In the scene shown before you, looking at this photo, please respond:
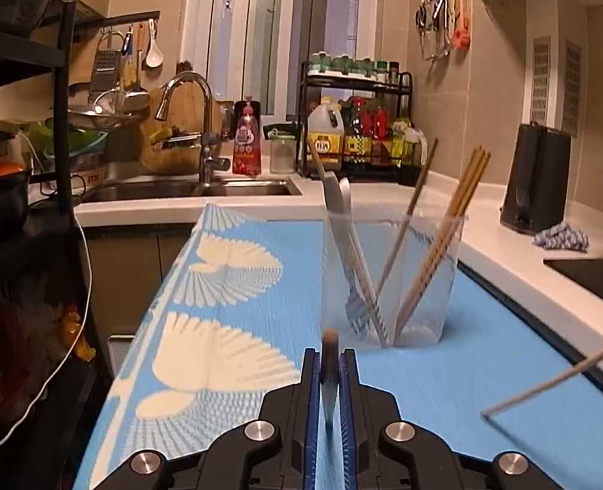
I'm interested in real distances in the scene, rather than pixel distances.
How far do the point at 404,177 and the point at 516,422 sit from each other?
39.69 inches

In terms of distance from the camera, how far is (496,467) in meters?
0.057

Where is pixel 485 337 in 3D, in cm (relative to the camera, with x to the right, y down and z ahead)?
(23.0, 11.4, 40.8)

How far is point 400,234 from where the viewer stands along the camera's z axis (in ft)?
1.150

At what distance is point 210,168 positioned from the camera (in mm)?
1200

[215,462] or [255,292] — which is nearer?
[215,462]

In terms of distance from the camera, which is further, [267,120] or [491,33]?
[267,120]

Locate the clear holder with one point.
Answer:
(393, 279)

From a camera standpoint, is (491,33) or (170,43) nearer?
(491,33)

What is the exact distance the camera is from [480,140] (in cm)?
95.9

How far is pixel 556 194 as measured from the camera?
0.648 metres

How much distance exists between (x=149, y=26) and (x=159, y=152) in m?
0.511

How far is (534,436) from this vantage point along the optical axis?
24.3 centimetres

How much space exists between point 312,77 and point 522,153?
30.44 inches

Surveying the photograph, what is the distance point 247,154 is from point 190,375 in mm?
1034

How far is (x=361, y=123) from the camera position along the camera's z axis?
3.966 feet

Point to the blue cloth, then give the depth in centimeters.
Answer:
(509, 374), 33.4 centimeters

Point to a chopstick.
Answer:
(329, 350)

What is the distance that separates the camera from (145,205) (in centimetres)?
81.4

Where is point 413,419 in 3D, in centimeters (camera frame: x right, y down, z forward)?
(9.6, 15.1, 28.0)
